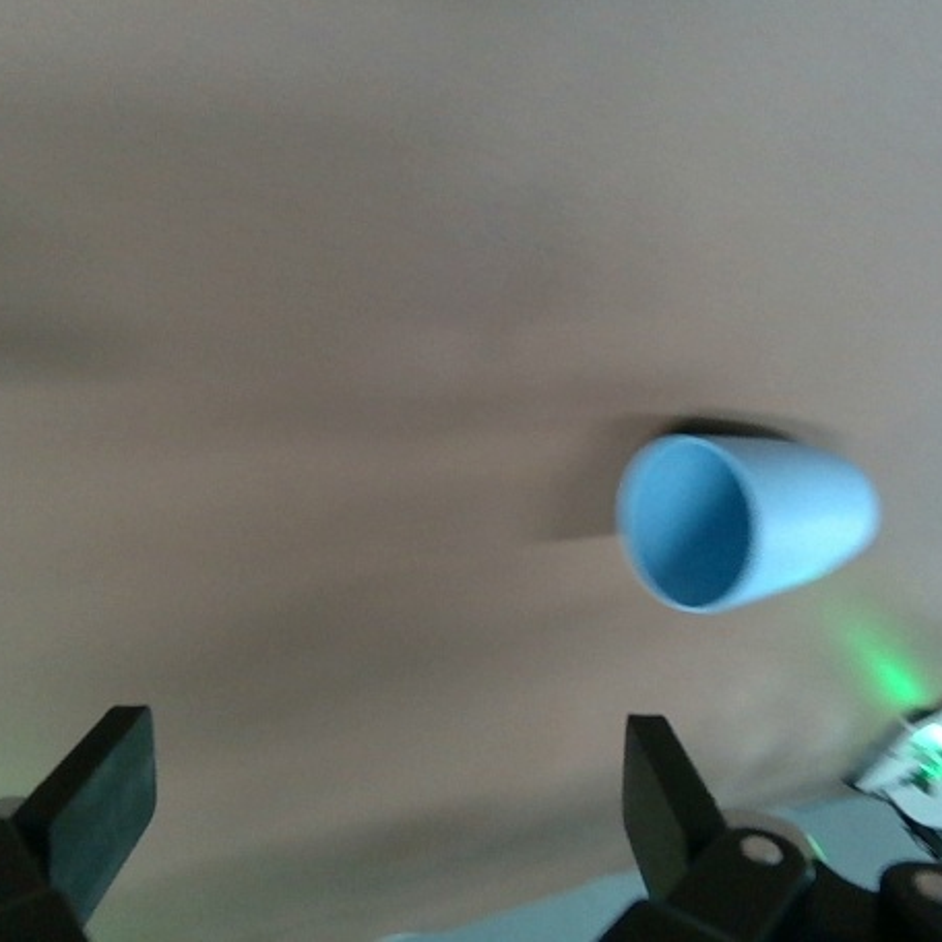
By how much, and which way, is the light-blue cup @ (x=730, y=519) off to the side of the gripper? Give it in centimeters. right 14.7
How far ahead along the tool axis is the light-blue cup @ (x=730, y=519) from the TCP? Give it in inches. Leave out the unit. 8.5
